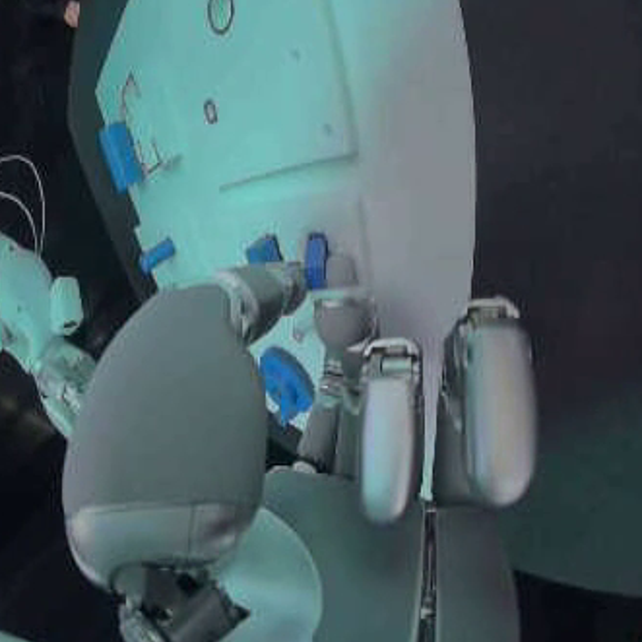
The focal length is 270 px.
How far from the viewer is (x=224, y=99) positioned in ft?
0.41

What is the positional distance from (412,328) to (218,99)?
15.5 centimetres

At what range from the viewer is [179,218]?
0.732 ft

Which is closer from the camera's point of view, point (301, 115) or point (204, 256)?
point (301, 115)

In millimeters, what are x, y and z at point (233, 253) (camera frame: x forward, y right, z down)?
(197, -69, -44)

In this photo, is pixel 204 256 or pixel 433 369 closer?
pixel 433 369

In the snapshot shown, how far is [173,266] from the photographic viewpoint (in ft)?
0.91

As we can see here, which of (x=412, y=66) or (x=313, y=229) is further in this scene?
(x=313, y=229)

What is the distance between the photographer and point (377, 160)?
0.11 metres

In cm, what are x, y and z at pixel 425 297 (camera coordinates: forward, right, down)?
(12.8, 5.3, -0.9)

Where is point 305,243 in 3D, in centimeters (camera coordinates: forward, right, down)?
(14.7, -0.9, -3.6)

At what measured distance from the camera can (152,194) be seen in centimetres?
23.9

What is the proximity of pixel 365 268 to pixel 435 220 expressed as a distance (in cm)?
4.2

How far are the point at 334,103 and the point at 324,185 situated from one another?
0.04 metres

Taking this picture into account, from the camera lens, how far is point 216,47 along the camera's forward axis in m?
0.11

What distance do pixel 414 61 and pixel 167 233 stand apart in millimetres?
271

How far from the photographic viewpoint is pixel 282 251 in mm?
160

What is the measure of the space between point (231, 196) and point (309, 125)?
8.4 cm

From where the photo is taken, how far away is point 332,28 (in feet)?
0.28

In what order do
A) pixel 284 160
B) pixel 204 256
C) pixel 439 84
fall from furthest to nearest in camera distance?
pixel 204 256 → pixel 284 160 → pixel 439 84

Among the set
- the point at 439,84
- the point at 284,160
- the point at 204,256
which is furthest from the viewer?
the point at 204,256

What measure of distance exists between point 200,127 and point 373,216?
0.412ft

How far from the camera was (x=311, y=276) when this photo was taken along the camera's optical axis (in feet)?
0.43
